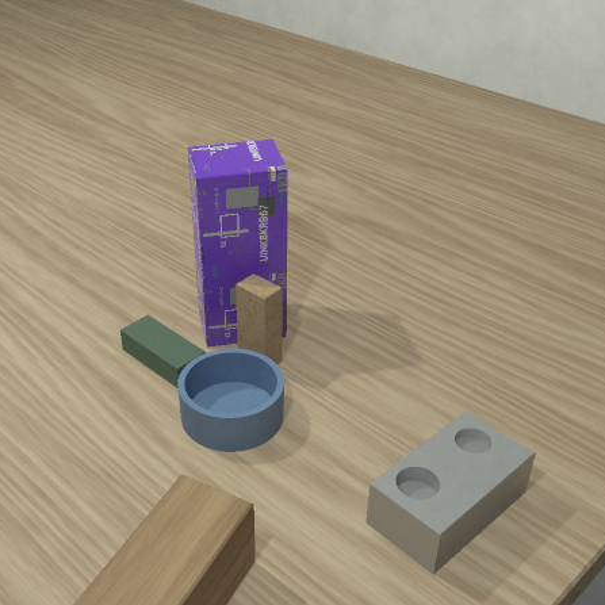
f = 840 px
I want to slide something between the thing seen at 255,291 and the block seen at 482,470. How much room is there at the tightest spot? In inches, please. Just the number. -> 6
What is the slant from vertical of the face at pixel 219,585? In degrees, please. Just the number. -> 0
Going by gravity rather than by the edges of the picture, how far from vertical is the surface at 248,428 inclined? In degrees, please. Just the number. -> 0
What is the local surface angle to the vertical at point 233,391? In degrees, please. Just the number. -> 90
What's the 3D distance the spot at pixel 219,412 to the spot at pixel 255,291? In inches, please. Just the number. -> 4
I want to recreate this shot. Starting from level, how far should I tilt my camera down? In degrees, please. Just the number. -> 35
